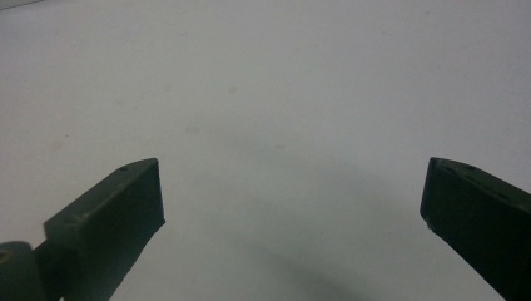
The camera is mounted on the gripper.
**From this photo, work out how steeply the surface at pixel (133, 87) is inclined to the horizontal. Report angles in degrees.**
About 0°

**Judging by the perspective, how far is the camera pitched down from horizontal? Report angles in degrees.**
About 57°

